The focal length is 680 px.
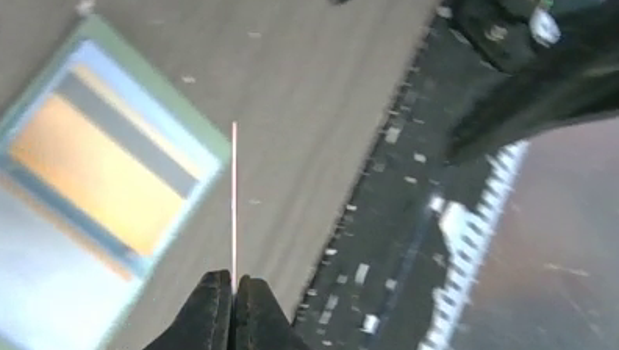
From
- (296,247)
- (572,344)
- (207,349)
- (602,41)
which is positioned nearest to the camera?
(207,349)

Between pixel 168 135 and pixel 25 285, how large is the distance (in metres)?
0.100

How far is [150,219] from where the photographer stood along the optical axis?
12.99 inches

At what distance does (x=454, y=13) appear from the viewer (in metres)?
0.477

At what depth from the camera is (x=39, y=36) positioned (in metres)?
0.305

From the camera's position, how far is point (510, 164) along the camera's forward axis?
1.704ft

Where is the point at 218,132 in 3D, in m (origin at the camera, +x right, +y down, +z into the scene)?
(-0.050, -0.023, 0.361)

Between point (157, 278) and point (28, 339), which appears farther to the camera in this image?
point (157, 278)

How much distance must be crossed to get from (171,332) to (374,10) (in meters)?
0.364

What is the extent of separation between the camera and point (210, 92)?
1.191 ft

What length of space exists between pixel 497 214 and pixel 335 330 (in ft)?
0.548

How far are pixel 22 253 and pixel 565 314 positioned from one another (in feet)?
1.445

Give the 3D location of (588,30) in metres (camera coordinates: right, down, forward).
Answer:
(0.057, -0.030, 0.148)

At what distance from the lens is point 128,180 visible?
0.323 m

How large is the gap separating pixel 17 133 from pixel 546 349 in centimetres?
43.9

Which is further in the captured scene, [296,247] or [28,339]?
[296,247]

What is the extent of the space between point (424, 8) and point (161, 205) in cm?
23.6

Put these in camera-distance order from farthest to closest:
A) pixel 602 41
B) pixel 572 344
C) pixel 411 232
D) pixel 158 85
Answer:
pixel 572 344 → pixel 411 232 → pixel 158 85 → pixel 602 41

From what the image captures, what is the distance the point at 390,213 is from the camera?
0.447 m

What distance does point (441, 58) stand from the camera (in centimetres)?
47.4

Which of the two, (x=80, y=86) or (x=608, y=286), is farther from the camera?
(x=608, y=286)

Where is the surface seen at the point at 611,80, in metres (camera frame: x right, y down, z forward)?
(0.070, -0.022, 0.167)

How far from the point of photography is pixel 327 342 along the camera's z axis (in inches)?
16.37
